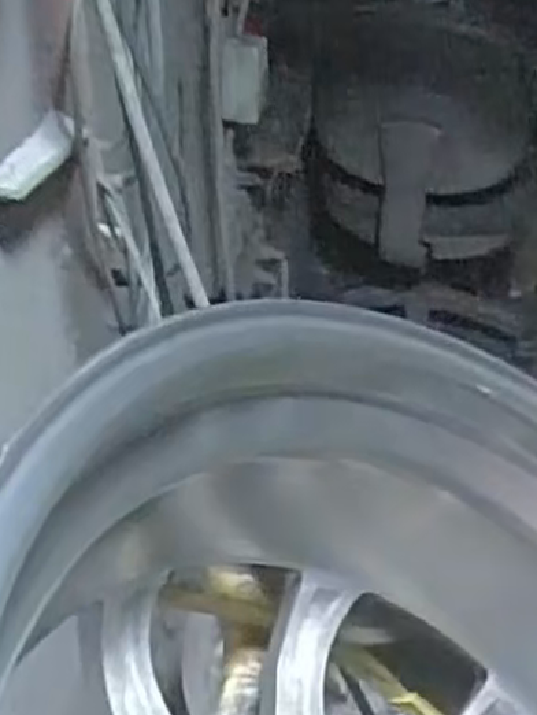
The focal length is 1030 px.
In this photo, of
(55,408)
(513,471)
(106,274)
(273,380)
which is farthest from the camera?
(106,274)

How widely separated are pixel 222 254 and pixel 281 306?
0.983 metres

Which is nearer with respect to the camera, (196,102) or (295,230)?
(196,102)

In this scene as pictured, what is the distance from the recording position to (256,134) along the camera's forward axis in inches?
51.16

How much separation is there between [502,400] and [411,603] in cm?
12.2

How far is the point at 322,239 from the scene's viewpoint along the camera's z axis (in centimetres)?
173.7

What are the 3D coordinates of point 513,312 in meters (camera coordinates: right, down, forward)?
(0.500, -0.091, 2.105)

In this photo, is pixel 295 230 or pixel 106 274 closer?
pixel 106 274

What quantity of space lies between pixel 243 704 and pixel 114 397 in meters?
0.289

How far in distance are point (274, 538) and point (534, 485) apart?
5.22 inches

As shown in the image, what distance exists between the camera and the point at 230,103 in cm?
121.7

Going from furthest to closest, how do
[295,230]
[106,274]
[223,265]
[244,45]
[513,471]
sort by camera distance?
[295,230]
[223,265]
[244,45]
[106,274]
[513,471]

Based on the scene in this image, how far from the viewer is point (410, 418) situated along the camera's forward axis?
1.639ft

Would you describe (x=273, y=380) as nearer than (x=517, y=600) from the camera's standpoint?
Yes

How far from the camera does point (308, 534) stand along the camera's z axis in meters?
0.519

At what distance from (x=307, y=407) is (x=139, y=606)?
119 mm

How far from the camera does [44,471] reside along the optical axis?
12.58 inches

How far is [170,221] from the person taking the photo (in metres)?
0.627

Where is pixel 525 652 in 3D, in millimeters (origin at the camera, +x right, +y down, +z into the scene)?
(134, 154, 547)

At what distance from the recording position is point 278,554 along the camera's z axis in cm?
52.4

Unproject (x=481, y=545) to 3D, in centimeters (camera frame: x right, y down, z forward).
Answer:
(10.8, 9.6, 53.0)

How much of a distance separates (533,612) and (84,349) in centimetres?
43.9

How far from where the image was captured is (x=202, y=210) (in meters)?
1.320
